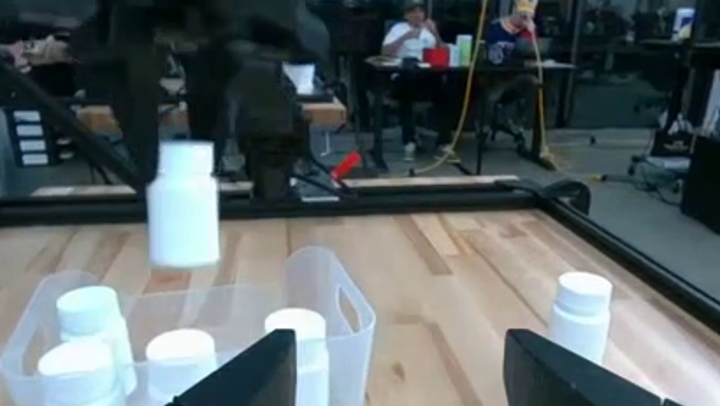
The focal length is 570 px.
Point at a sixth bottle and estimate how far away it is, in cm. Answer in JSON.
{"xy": [580, 317], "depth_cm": 39.5}
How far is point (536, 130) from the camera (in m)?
4.777
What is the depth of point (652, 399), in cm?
7.6
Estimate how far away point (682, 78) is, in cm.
364.1
